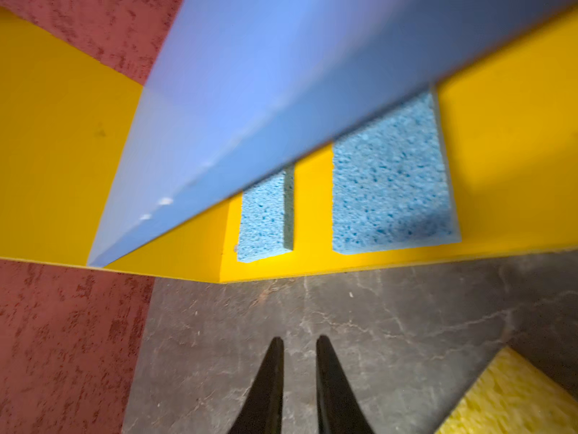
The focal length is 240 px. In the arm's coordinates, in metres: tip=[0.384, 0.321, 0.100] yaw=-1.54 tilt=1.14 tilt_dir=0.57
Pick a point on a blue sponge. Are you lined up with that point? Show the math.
Blue sponge: pixel (392, 210)
Going straight down, the gripper lands at: (400, 341)
Gap right in the image ≈ 0.021 m (measured parallel to the ground, though from here the point appears left of the landing spot)
Gap up in the image ≈ 0.066 m
Image right, in the arm's axes = (cos(yaw), sin(yaw)) = (cos(-1.54), sin(-1.54)) = (0.031, -1.000)
Image up, in the arm's axes = (-sin(yaw), cos(yaw)) = (1.000, 0.031)
Move = gap right * image right + gap up * image up = 0.021 * (0.031, -1.000) + 0.066 * (1.000, 0.031) = (0.067, -0.019) m
Goal = tip + move = (0.384, 0.321) + (0.067, -0.019) = (0.451, 0.302) m
Distance to move = sqrt(0.067^2 + (-0.019)^2) = 0.070 m
Lined up (within 0.02 m)? 0.070 >= 0.02, so no
